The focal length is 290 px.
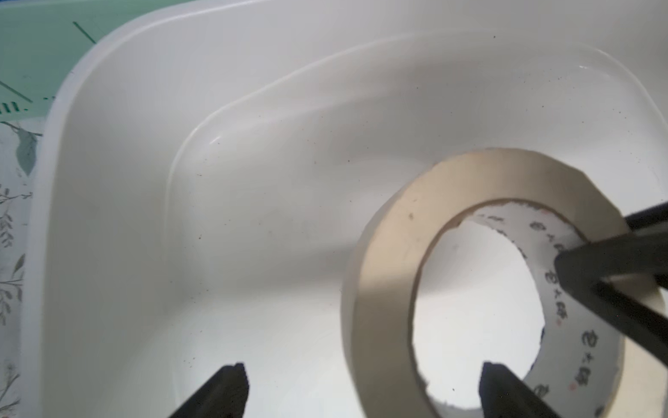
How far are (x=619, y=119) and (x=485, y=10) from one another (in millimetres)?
173

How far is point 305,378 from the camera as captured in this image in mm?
208

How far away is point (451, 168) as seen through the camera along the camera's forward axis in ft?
0.36

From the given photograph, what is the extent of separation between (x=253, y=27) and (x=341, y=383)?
0.763ft

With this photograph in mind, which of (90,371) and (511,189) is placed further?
(90,371)

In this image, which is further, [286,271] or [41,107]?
[41,107]

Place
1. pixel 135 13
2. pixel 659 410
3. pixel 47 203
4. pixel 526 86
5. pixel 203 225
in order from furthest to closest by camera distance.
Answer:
pixel 526 86 → pixel 203 225 → pixel 135 13 → pixel 47 203 → pixel 659 410

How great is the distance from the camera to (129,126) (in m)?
0.19

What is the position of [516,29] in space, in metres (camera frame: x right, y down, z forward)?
(0.147, -0.134, 0.220)

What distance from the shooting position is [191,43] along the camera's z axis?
18.8 cm

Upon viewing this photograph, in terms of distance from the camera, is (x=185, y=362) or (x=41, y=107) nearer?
(x=185, y=362)

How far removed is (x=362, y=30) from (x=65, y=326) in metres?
0.23

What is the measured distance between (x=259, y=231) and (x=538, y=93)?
0.28 meters

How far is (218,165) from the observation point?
0.24m

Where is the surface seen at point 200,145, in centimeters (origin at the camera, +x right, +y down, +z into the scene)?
(-10.7, -4.8, 24.7)

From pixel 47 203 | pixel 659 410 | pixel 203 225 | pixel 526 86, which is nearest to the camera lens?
pixel 659 410

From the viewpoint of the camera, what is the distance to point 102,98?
17.4 centimetres

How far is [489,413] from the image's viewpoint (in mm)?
84

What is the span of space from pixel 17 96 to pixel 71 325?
19.3cm

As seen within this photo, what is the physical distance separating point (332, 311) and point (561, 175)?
16.6cm

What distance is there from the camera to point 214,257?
229 mm

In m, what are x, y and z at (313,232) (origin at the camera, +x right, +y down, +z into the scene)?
(-0.015, 0.018, 0.231)

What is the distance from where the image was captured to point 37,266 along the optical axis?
14.4cm
